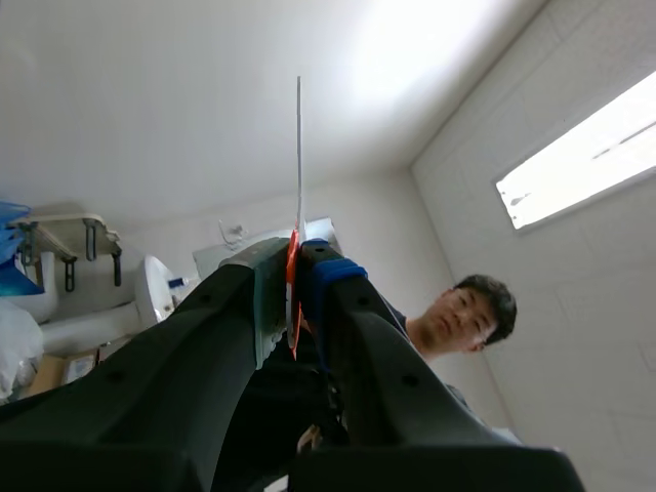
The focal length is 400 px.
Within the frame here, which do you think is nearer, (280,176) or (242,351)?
(242,351)

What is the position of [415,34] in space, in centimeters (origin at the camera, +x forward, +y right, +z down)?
(143.0, 29.3, -75.4)

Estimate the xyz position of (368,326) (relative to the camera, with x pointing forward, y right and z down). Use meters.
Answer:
(0.081, 0.007, 0.017)

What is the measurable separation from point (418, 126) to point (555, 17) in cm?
78.9

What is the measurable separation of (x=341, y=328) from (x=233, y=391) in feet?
0.092

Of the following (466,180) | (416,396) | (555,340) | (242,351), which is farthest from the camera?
(466,180)

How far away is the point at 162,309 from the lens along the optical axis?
2030mm

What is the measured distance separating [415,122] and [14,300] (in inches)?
83.31

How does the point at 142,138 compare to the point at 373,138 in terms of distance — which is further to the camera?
the point at 373,138

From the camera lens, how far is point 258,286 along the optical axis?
101mm

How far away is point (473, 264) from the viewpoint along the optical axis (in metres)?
2.365

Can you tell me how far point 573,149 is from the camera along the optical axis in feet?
5.191

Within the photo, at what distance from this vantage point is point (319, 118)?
1774mm

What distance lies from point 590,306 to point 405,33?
4.447 feet

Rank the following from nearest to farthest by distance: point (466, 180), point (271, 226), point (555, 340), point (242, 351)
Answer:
point (242, 351) → point (555, 340) → point (466, 180) → point (271, 226)

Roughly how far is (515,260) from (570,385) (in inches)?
25.67

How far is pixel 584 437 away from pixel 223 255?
6.996 feet

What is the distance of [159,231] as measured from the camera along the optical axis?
234.8cm

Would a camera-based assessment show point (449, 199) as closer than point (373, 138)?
No

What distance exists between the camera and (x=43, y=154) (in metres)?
1.407

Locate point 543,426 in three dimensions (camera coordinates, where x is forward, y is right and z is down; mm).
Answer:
(2166, 1146, 1001)

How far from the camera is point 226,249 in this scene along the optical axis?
2430 millimetres

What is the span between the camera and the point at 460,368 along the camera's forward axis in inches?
95.87
